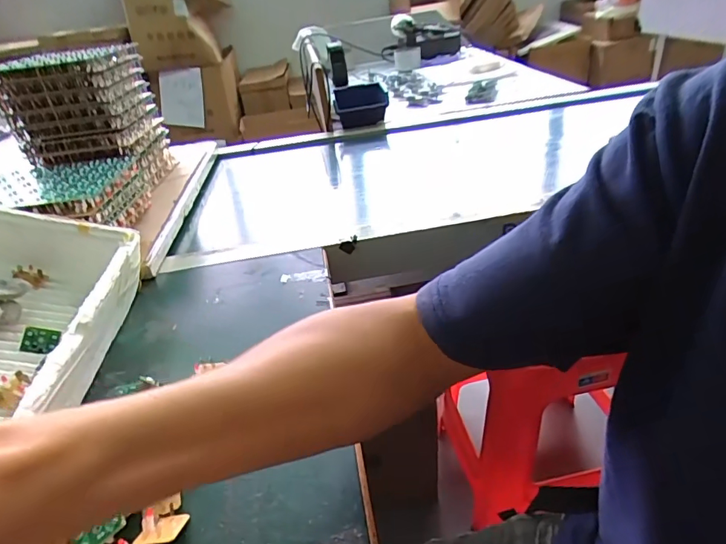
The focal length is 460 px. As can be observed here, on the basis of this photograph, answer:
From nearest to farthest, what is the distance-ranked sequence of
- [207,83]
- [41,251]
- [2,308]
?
[2,308] → [41,251] → [207,83]

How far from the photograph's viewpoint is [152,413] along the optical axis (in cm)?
17.8

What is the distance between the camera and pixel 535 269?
10.03 inches

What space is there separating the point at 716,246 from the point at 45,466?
0.896 feet

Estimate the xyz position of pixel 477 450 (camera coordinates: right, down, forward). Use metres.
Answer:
(0.231, 0.359, 0.927)

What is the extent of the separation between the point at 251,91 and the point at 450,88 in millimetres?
1356

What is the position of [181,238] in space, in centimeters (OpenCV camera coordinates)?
(-25.9, -4.8, 66.0)

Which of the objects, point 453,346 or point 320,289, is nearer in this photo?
point 453,346

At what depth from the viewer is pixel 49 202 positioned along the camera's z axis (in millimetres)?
504

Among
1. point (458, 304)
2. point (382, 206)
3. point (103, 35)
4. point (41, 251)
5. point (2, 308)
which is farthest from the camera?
point (103, 35)

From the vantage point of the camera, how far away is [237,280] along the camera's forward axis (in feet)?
1.713

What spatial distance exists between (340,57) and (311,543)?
1302 mm

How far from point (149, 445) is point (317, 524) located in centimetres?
15.9

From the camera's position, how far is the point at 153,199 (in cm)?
67.6

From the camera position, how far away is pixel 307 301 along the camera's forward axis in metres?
0.486

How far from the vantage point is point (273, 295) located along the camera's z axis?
0.497 metres

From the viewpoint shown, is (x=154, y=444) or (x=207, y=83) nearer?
(x=154, y=444)

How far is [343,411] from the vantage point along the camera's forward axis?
24.9 centimetres

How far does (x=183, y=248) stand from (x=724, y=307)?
23.67 inches

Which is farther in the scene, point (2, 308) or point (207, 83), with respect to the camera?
point (207, 83)

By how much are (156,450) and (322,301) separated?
31.1 cm

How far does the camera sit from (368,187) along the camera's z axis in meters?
1.186

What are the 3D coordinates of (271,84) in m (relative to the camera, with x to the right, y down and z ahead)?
(-0.443, -0.910, 2.242)
